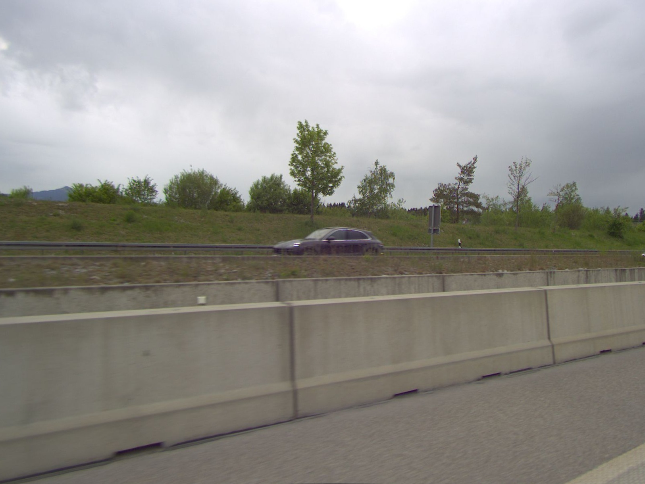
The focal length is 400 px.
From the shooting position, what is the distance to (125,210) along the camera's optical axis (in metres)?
25.1

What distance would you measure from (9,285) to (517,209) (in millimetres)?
60839

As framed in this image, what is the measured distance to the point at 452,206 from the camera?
46703mm

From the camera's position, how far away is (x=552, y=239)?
43059 millimetres

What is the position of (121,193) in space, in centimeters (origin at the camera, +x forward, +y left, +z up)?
(2914, 1443, 334)

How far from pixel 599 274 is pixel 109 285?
1166cm

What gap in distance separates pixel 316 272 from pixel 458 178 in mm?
43603

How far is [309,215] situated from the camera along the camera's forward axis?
31.8 metres

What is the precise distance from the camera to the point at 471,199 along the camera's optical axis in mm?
45566

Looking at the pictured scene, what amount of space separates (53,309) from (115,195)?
26.1 meters

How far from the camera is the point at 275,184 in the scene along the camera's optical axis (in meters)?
33.8

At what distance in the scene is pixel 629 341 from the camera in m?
5.68

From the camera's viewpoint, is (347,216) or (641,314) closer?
(641,314)

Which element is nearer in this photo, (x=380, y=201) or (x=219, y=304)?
(x=219, y=304)

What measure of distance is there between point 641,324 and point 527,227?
45398 millimetres

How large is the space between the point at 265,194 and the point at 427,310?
97.8ft

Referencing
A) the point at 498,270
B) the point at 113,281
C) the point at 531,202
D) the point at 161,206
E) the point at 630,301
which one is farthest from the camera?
the point at 531,202

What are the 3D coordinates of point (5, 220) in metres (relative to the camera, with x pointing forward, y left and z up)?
(20.51, 15.83, 1.04)

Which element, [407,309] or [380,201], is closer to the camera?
[407,309]

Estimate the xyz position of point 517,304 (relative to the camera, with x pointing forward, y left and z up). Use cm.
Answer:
(465, -233, -72)

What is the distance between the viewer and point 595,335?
529cm

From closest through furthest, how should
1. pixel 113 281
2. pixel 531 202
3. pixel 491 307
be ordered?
pixel 491 307 < pixel 113 281 < pixel 531 202

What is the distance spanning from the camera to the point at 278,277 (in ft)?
21.5
